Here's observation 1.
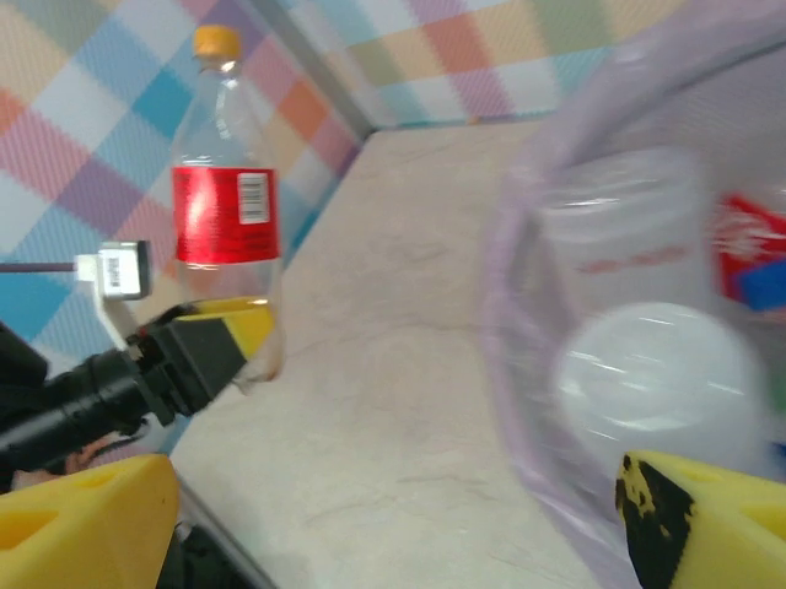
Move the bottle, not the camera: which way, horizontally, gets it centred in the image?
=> right
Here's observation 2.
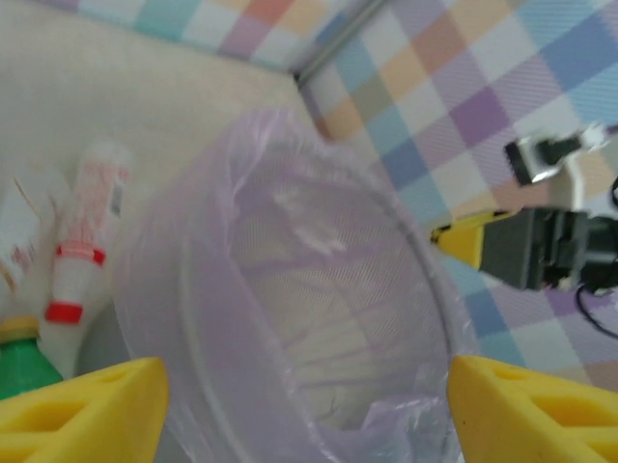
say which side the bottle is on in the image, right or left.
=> left
